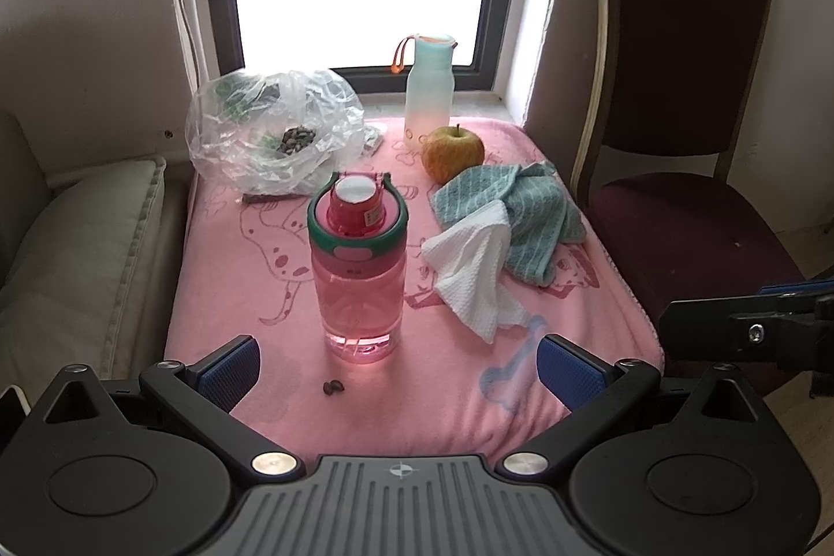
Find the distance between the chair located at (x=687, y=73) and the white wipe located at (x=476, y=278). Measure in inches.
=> Somewhere around 20.2 in.
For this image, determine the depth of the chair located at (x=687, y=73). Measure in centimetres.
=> Somewhere near 54.6 cm.
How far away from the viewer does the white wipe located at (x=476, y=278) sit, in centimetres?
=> About 39.3 cm.
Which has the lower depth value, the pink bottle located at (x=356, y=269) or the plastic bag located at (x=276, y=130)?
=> The pink bottle, it seems.
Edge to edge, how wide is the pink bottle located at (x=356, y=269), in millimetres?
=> Close to 65 mm.
